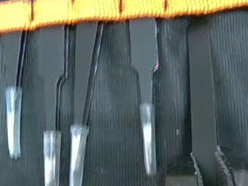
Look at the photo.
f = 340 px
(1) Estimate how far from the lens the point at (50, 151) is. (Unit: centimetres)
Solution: 11.8cm
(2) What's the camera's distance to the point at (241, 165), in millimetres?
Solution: 76mm
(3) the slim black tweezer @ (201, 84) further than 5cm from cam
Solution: Yes
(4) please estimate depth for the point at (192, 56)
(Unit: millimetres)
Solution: 116mm
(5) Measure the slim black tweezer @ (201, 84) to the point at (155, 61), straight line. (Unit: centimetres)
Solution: 1.7cm
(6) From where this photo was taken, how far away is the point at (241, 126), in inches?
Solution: 4.3in
